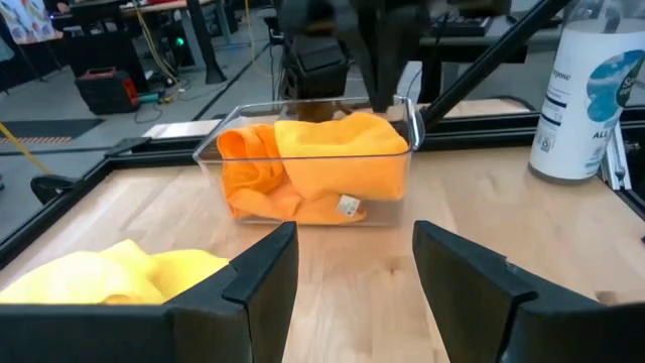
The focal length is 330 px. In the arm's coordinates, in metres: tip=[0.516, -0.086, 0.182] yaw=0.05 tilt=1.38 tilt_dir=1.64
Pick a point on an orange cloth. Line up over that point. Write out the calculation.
Orange cloth: at (276, 188)
Spot straight below the gripper: below the image
Error right in the image ≈ -0.079 m
Error up in the image ≈ 0.236 m
Image right, in the arm's axes = (cos(yaw), sin(yaw)) = (cos(0.05), sin(0.05)) = (0.999, 0.050)
Image up, in the arm's axes = (-sin(yaw), cos(yaw)) = (-0.050, 0.999)
Move = error right × image right + error up × image up = -0.079 × (0.999, 0.050) + 0.236 × (-0.050, 0.999) = (-0.091, 0.232) m
Target = tip + move = (0.516, -0.086) + (-0.091, 0.232) = (0.425, 0.146) m
Distance to move = √((-0.091)² + 0.232²) = 0.249 m
Lined up to begin with (within 0.02 m)? 0.249 ≥ 0.02, so no
